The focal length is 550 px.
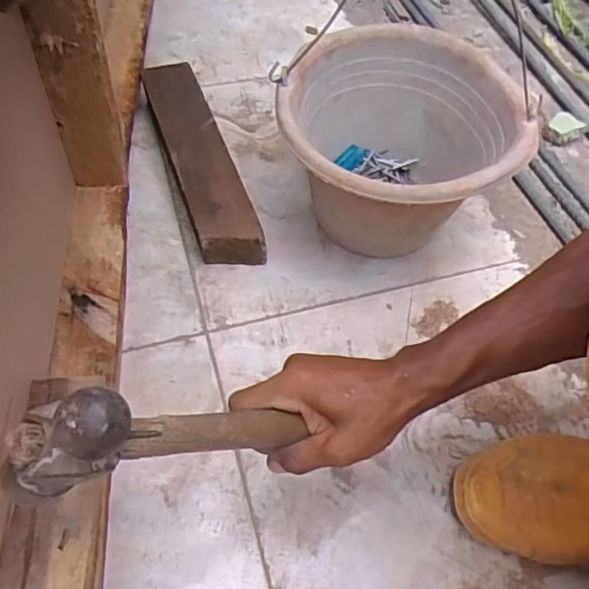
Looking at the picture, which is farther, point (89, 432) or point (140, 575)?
point (140, 575)

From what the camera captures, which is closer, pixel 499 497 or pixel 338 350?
pixel 499 497

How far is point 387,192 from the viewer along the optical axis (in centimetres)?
47.0

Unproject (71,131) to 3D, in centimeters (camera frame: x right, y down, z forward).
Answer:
(-22.7, -16.6, 56.1)

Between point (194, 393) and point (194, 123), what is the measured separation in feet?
1.101

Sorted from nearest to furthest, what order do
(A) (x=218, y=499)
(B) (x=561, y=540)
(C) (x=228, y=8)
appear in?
1. (B) (x=561, y=540)
2. (A) (x=218, y=499)
3. (C) (x=228, y=8)

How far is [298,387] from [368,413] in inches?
1.85

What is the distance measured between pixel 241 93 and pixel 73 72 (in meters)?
0.326

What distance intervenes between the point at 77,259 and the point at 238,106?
13.62 inches

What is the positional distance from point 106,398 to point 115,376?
265mm

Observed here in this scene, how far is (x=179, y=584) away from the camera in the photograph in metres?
0.440

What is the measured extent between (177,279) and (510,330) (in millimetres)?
366

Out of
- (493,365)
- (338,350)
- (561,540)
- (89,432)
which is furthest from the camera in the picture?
(338,350)

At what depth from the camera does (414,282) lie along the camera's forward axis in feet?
2.018

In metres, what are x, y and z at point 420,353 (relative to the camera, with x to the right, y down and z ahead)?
(0.085, 0.040, 0.373)

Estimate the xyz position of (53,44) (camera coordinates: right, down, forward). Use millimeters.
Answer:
(-210, -218, 480)

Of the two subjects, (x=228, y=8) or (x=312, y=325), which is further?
(x=228, y=8)

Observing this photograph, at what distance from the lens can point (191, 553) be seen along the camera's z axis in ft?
1.490

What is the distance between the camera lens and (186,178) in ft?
2.009

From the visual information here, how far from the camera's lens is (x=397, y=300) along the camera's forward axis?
60.1 cm

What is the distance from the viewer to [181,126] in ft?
2.180

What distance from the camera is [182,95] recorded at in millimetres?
699

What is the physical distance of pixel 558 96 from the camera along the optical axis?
2.618 feet
